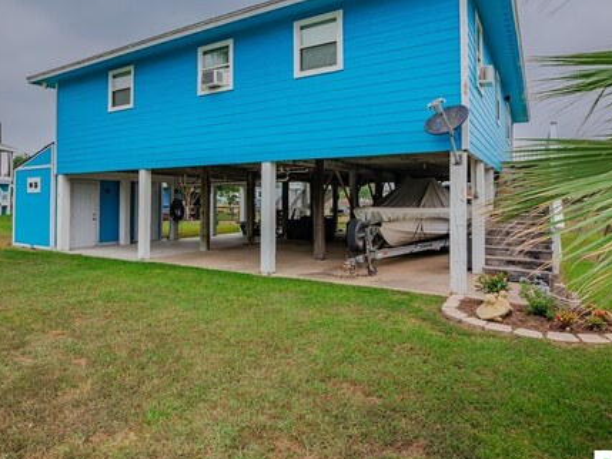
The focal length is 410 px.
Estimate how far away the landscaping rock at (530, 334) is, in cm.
464.1
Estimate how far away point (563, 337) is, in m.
4.53
